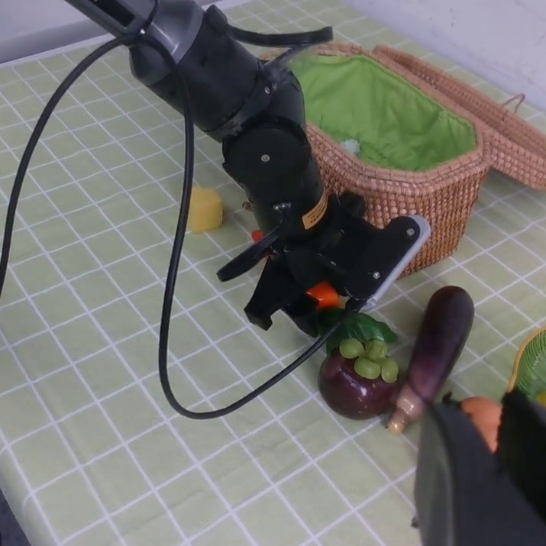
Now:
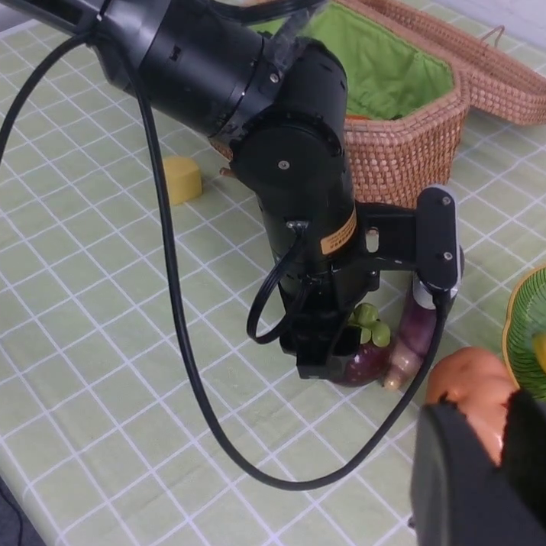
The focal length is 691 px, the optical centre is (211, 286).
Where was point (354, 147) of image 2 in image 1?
[376, 194]
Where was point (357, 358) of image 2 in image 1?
[363, 390]
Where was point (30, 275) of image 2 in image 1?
[48, 287]
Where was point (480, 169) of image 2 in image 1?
[494, 227]
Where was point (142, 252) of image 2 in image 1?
[159, 275]
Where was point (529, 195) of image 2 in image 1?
[539, 258]
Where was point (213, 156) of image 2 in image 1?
[235, 190]
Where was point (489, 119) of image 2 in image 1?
[505, 181]
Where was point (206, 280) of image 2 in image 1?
[220, 309]
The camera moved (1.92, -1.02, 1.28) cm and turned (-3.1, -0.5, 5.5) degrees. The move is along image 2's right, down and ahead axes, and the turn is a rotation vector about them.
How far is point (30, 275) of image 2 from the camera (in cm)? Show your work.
In image 1: (48, 287)
Lens distortion: small
Without the rotation = (48, 287) rotated by (3.1, 0.5, -5.5) degrees = (53, 265)
Disparity in x = 53 - 30 = 23 px
Pixels from centre = 53 - 211 = -158 px
Depth = (focal length * move right - pixels from centre * move ahead) / disparity = (691 * 1.92 - (-158) * 1.28) / 23 = (1326.72 - (-202.24)) / 23 = 1528.96 / 23 = 66.5 cm
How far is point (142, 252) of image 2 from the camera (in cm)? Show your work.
In image 1: (159, 275)
Lens distortion: small
Without the rotation = (159, 275) rotated by (3.1, 0.5, -5.5) degrees = (162, 242)
Disparity in x = 162 - 142 = 20 px
Pixels from centre = 162 - 211 = -49 px
Depth = (focal length * move right - pixels from centre * move ahead) / disparity = (691 * 1.92 - (-49) * 1.28) / 20 = (1326.72 - (-62.72)) / 20 = 1389.44 / 20 = 69.5 cm
